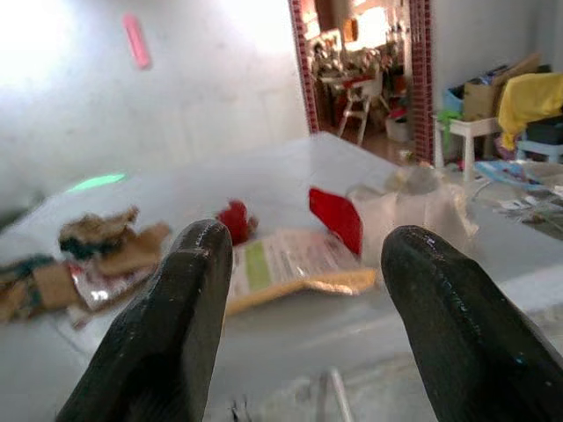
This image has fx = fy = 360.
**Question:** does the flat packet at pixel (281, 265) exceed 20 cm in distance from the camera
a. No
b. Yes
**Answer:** b.

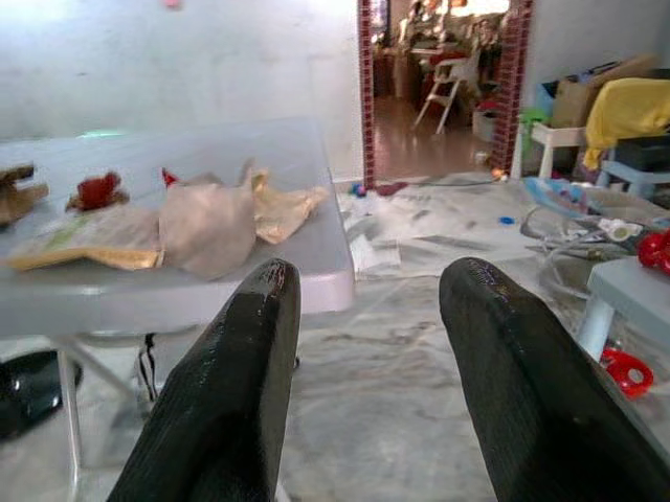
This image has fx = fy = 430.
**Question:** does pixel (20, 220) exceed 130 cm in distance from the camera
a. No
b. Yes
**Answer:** a.

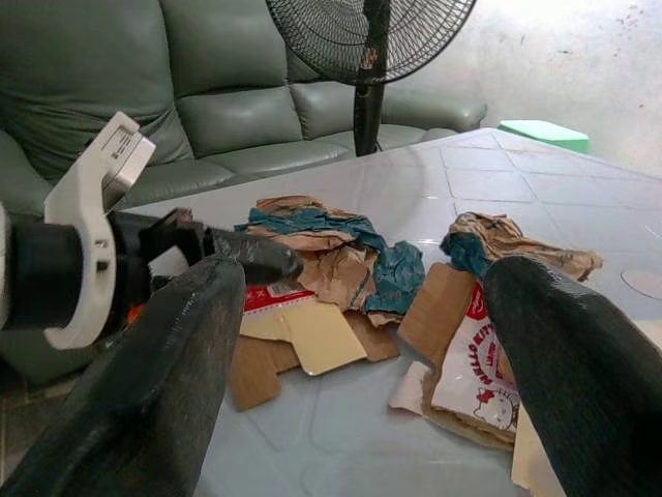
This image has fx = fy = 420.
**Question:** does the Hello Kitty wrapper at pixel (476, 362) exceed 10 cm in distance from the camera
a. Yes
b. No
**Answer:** a.

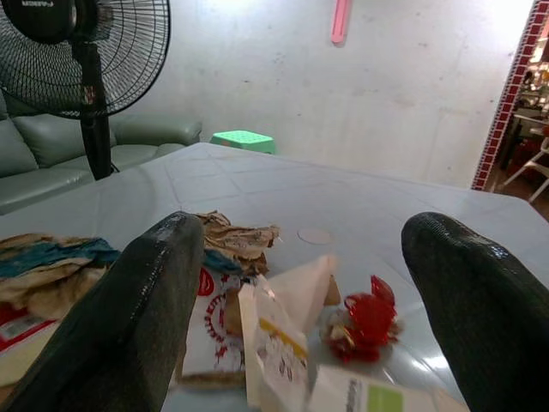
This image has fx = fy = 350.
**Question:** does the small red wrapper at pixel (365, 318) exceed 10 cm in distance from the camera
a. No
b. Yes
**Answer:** b.

